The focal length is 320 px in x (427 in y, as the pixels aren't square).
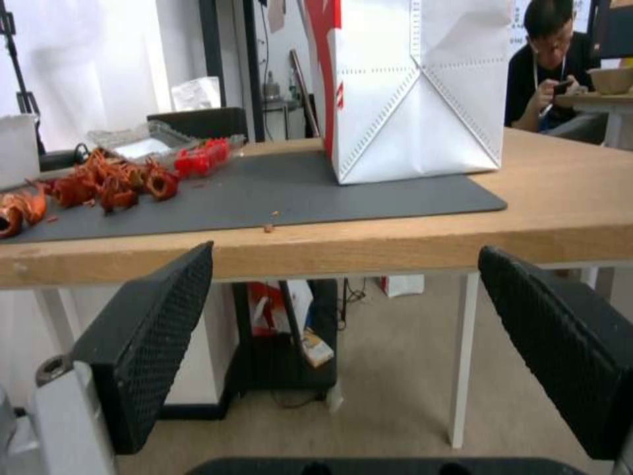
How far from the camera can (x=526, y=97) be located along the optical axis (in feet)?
5.559

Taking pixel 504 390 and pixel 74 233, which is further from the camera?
pixel 504 390

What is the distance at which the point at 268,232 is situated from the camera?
26.6cm

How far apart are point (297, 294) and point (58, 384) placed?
1.241m

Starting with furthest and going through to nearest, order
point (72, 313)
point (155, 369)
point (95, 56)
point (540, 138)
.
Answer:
1. point (72, 313)
2. point (95, 56)
3. point (540, 138)
4. point (155, 369)

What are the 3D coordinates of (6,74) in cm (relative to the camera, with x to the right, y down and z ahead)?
(-88.6, -34.1, 88.7)

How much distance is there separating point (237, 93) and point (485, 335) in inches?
50.92

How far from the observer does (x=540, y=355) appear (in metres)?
0.091

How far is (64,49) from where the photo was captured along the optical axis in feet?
2.834

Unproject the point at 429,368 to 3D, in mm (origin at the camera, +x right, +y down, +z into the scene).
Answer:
(444, 404, 1313)

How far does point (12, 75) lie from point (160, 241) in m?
1.016

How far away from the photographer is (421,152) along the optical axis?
0.367 meters

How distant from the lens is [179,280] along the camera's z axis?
3.66 inches

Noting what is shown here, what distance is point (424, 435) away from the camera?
1.065 m

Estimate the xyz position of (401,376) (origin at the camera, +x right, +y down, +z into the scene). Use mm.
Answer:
(324, 420, 1288)

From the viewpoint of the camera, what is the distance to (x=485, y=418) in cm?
107.9

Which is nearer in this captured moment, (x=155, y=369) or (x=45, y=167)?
(x=155, y=369)

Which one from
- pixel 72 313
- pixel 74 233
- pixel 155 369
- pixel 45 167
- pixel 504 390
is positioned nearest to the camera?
pixel 155 369

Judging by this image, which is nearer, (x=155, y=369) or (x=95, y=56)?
(x=155, y=369)

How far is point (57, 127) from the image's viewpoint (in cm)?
91.6

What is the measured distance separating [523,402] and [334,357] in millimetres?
680

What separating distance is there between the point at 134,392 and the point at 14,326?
143.6cm

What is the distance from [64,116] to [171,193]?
0.789 m
